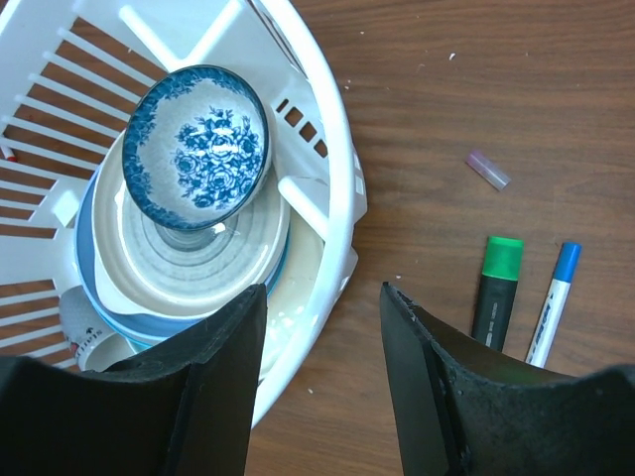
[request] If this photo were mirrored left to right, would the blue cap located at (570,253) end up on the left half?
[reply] yes
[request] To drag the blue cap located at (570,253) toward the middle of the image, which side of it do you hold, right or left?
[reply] left
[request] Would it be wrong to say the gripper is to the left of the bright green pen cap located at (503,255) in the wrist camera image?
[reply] no
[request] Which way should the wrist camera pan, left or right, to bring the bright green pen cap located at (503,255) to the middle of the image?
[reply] right
